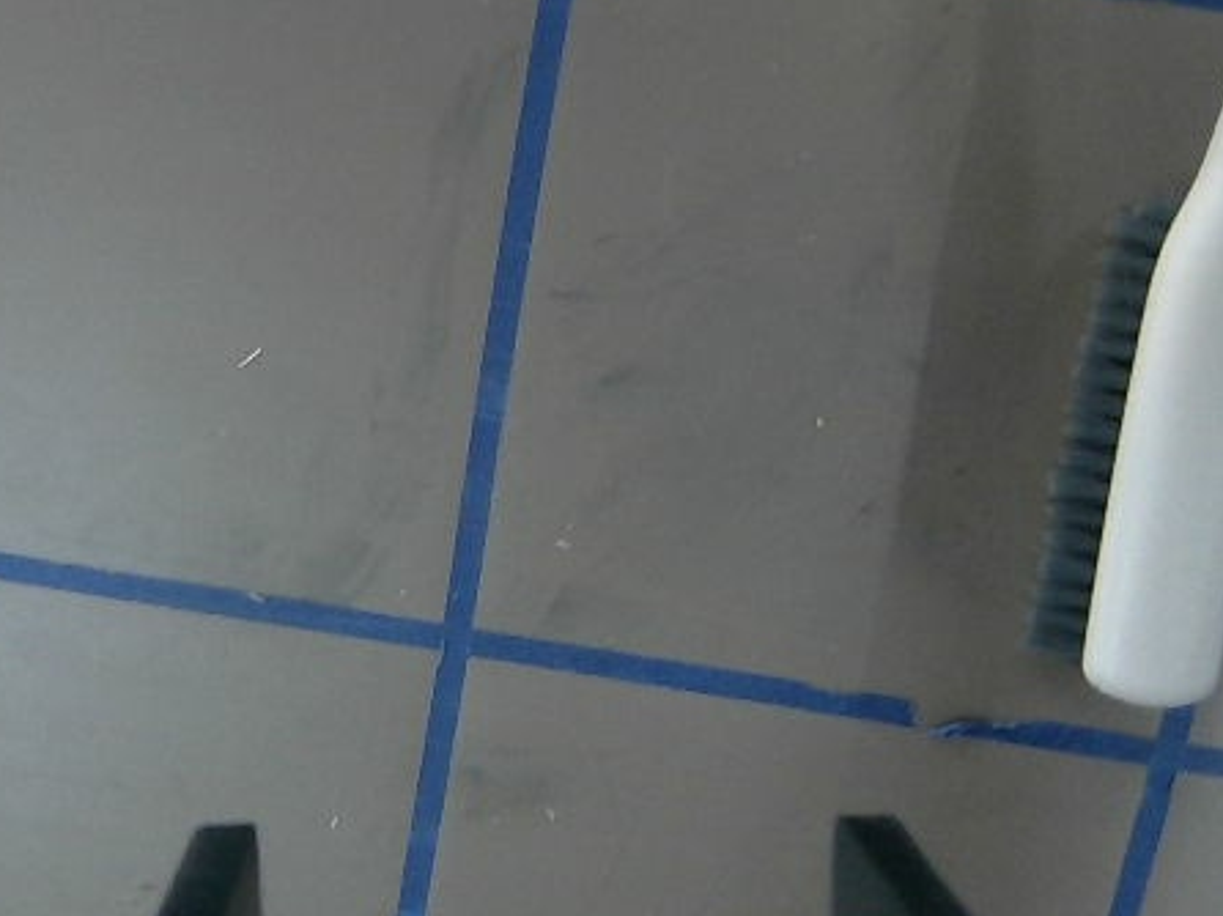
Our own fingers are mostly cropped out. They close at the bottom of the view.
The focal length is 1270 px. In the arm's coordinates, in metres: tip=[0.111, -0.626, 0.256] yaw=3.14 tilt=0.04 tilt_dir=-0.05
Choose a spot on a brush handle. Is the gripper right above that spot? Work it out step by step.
Brush handle: at (1207, 357)
Going straight down, the gripper lands at: (527, 514)
Error right in the picture ≈ 0.179 m
Error up in the picture ≈ 0.050 m
Picture right, in the arm's axes = (cos(yaw), sin(yaw)) = (cos(3.14), sin(3.14)) = (-1.000, 0.002)
Picture up, in the arm's axes = (-sin(yaw), cos(yaw)) = (-0.002, -1.000)
Move = error right × picture right + error up × picture up = 0.179 × (-1.000, 0.002) + 0.050 × (-0.002, -1.000) = (-0.179, -0.050) m
Target = tip + move = (0.111, -0.626) + (-0.179, -0.050) = (-0.068, -0.676) m
Distance to move = √((-0.179)² + (-0.050)²) = 0.186 m
Lined up (within 0.02 m)? 0.186 ≥ 0.02, so no
